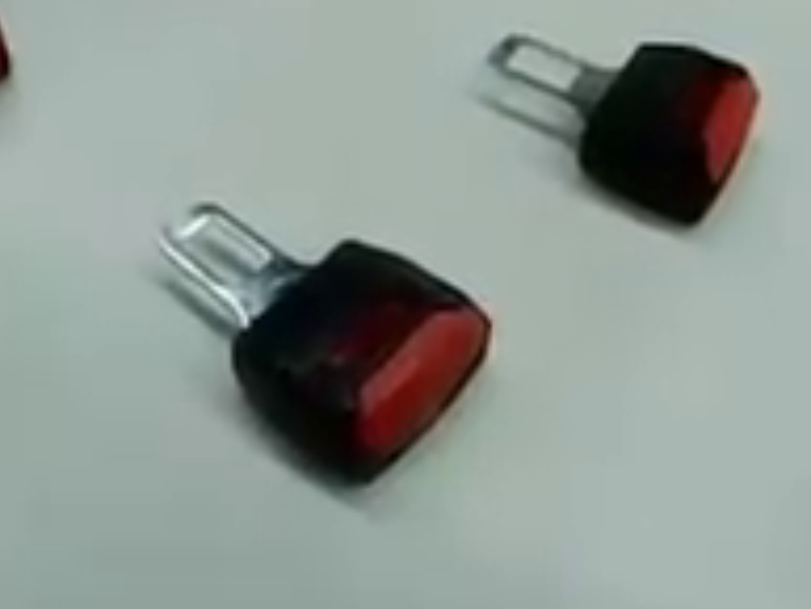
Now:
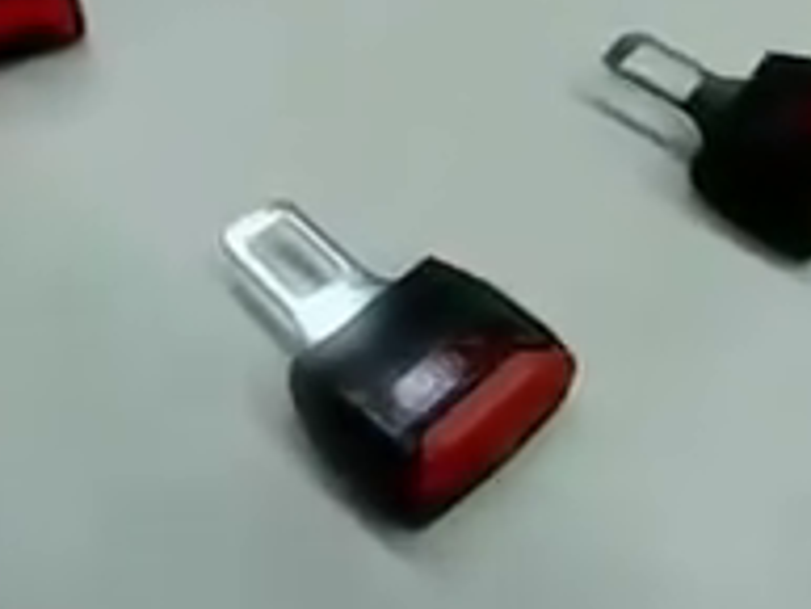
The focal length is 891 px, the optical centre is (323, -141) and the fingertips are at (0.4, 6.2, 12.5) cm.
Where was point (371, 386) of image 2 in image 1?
[308, 356]
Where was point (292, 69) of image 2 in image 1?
[204, 89]
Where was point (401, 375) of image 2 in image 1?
[334, 345]
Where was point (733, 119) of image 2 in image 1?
[612, 105]
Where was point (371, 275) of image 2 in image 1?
[294, 261]
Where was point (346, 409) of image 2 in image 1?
[287, 379]
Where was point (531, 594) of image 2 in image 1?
[472, 532]
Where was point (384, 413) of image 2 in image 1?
[322, 379]
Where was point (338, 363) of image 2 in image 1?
[273, 339]
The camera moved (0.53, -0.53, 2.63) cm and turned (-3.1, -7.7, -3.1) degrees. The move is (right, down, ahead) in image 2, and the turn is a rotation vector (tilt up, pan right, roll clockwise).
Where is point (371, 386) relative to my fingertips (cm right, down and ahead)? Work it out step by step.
In image 1: (308, 356)
Lens distortion: too large to triangulate
Depth: about 15.8 cm
Right of the camera: about 1.0 cm
Down from the camera: about 10.7 cm
From the fingertips = (right, down, depth) - fingertips = (1.0, 10.7, 15.8) - (0.4, 6.2, 12.5) = (0.6, 4.5, 3.3) cm
Between the fingers? no
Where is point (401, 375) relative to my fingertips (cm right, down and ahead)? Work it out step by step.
In image 1: (334, 345)
Lens distortion: too large to triangulate
Depth: about 15.9 cm
Right of the camera: about 1.6 cm
Down from the camera: about 10.5 cm
From the fingertips = (right, down, depth) - fingertips = (1.6, 10.5, 15.9) - (0.4, 6.2, 12.5) = (1.2, 4.3, 3.4) cm
Between the fingers? no
